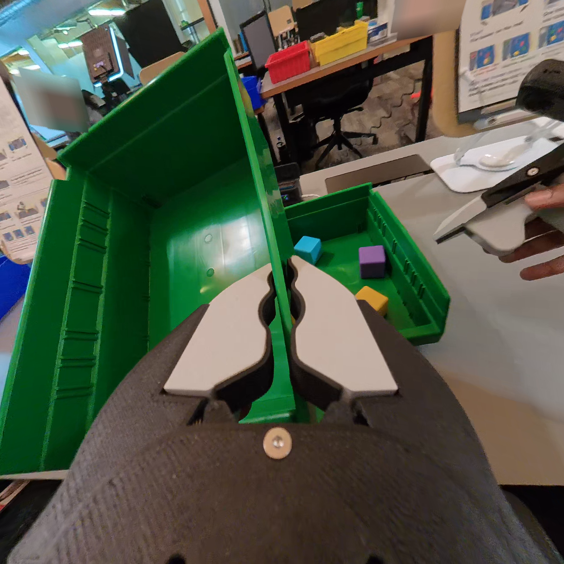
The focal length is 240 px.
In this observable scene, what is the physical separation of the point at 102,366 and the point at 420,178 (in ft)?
2.291

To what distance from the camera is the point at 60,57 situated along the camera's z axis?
4702 millimetres

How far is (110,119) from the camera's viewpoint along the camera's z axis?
229 mm

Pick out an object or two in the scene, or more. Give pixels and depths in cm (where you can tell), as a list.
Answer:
- empty green bin (183, 213): 29.8 cm
- yellow cube (372, 300)
- purple cube (371, 260): 39.6 cm
- dark mat (375, 174): 64.8 cm
- blue cube (308, 248): 46.4 cm

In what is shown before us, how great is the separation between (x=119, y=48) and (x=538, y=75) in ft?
6.725

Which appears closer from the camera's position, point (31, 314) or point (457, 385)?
point (31, 314)

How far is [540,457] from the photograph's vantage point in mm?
235

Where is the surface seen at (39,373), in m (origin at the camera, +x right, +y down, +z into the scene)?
(-0.183, 0.069, 0.179)

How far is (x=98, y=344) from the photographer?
216 millimetres

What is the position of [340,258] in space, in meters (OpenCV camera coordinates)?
(0.119, -0.048, 0.479)

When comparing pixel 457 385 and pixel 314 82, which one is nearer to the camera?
pixel 457 385

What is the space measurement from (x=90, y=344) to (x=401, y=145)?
259.1cm

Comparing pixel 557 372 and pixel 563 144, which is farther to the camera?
pixel 557 372

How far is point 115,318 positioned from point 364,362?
253mm

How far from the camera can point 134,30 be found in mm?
1319

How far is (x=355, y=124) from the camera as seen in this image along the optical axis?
2712 mm

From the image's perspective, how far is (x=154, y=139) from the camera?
0.822 ft

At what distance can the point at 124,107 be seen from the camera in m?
0.223
